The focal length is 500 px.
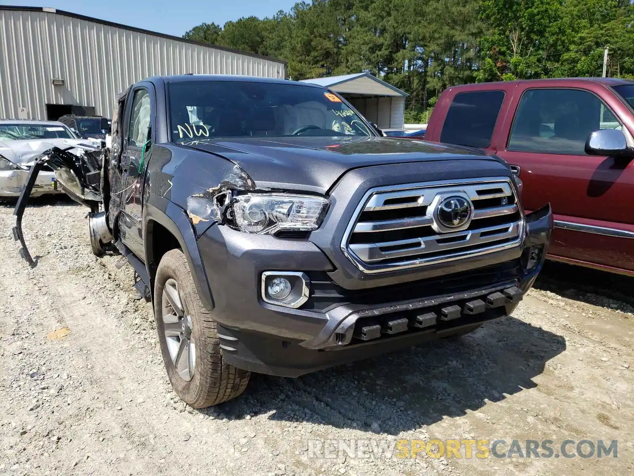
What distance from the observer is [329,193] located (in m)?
2.29

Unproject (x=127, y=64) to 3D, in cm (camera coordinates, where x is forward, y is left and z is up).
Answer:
(2397, 907, 829)

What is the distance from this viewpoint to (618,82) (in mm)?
4566

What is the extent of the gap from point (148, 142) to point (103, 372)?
5.29 feet

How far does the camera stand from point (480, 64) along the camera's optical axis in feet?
173

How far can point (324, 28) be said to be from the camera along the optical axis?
64.2m

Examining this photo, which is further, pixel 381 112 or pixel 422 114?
pixel 422 114

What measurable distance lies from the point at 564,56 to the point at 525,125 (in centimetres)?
4237

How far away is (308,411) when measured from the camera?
116 inches

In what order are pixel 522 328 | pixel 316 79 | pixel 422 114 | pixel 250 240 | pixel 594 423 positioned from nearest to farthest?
pixel 250 240
pixel 594 423
pixel 522 328
pixel 316 79
pixel 422 114

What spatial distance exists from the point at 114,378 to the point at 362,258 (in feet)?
6.80

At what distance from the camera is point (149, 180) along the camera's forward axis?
323 centimetres

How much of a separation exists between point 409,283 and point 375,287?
0.21m

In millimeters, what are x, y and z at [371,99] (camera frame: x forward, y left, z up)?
(42594, -4643, 11801)

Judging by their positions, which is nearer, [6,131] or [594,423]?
[594,423]

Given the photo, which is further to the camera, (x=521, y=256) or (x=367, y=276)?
(x=521, y=256)

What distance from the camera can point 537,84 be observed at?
16.2ft

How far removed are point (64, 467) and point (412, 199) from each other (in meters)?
2.16

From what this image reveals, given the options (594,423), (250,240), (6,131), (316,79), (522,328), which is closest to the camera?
(250,240)

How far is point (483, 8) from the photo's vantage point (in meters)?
44.2

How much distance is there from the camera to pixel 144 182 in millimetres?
3357

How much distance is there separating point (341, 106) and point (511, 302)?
220 centimetres

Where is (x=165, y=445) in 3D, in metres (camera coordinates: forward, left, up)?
(2.65, 0.80, -1.10)
